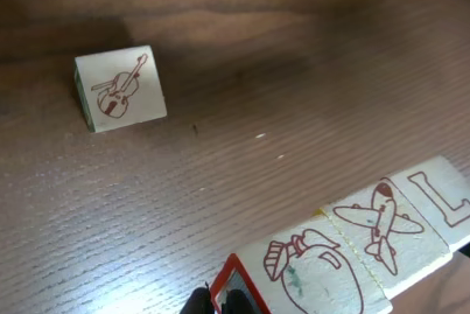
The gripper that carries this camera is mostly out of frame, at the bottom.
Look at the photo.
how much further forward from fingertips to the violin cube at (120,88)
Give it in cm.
8.0 cm
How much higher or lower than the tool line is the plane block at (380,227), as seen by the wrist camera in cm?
1.2 cm up
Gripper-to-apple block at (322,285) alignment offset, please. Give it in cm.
2.6 cm to the right, 0.8 cm up
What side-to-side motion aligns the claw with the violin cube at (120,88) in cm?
3.9 cm to the left
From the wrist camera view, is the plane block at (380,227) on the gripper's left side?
No
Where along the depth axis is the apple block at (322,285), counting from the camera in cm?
9.1 cm
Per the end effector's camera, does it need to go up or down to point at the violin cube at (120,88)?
Up
